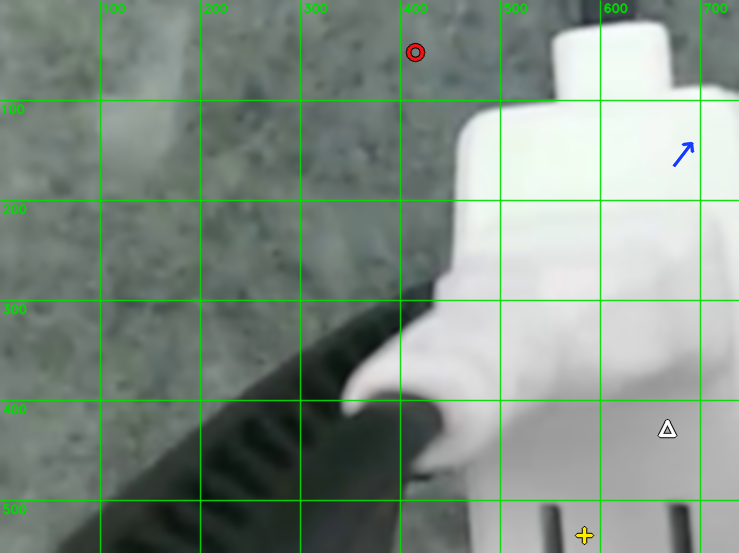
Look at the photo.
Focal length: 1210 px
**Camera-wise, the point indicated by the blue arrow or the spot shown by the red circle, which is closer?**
The point indicated by the blue arrow.

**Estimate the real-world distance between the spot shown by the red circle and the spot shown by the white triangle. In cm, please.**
~5.0 centimeters.

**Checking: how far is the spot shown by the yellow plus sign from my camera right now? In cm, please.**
~11.2 centimeters.

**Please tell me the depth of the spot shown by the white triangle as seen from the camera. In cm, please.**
~10.8 centimeters.

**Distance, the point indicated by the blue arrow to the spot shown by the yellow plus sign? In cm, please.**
~3.7 centimeters.

